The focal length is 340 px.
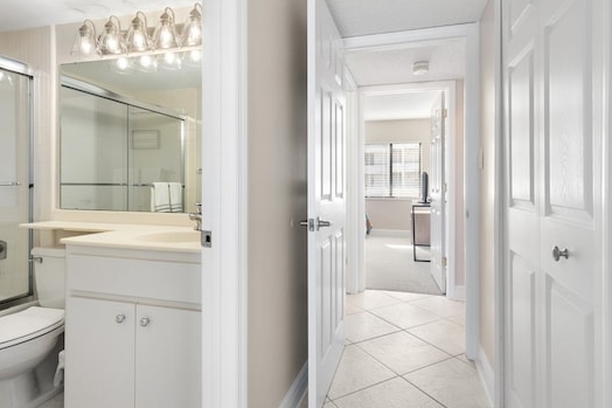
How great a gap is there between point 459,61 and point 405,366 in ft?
8.18

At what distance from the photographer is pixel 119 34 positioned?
85.9 inches

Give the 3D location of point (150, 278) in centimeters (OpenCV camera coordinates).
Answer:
(-63, 30, 144)

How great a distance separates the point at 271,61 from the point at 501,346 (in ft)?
5.54

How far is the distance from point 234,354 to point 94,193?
172 cm

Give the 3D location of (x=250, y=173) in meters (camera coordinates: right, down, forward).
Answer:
(-0.20, -0.11, 1.25)

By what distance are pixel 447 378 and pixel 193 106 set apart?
7.32 ft

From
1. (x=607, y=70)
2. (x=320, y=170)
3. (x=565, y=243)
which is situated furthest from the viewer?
(x=320, y=170)

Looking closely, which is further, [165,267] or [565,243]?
[165,267]

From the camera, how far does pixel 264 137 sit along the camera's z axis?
1385mm

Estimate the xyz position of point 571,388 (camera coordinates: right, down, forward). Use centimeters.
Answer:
(76, 52, 98)

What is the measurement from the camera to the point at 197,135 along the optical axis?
2.13 meters

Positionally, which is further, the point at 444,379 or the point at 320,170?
the point at 444,379

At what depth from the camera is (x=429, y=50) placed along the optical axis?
269 centimetres

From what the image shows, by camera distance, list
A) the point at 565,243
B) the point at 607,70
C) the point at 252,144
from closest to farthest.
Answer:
the point at 607,70 < the point at 565,243 < the point at 252,144

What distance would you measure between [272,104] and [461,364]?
196 cm

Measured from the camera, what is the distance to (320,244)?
166 centimetres

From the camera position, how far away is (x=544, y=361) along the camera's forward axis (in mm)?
1172

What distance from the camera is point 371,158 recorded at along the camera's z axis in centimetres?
752

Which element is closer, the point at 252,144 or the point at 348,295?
the point at 252,144

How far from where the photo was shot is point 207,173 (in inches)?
47.0

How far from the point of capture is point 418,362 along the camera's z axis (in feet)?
7.24

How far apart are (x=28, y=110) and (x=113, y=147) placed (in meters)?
0.67
